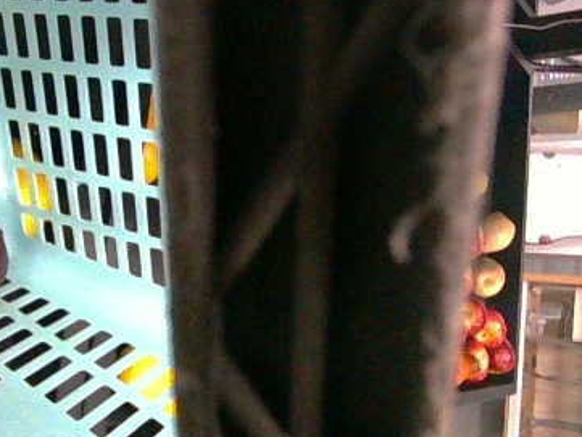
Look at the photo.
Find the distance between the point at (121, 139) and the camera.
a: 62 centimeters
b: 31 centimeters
b
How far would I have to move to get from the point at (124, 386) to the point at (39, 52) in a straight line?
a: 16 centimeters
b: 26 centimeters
a
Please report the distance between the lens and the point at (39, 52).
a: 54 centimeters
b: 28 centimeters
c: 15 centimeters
b
